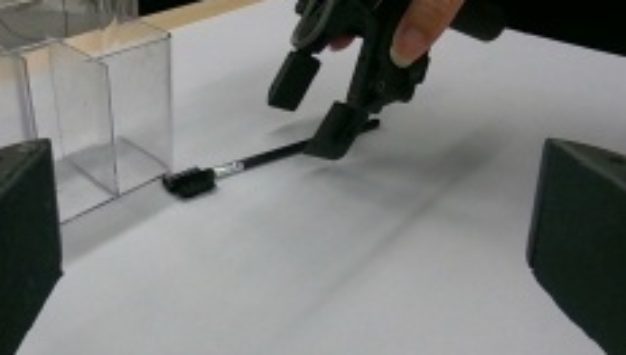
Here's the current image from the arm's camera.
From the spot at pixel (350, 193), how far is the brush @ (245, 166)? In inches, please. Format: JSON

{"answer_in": 2.6}

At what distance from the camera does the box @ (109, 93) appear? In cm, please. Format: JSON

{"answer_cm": 28.1}

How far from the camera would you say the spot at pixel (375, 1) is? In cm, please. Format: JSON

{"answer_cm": 31.5}

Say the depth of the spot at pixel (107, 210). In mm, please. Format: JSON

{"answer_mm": 313}

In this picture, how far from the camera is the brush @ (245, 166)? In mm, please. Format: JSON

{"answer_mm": 362}

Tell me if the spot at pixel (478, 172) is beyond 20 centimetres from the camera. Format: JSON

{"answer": true}

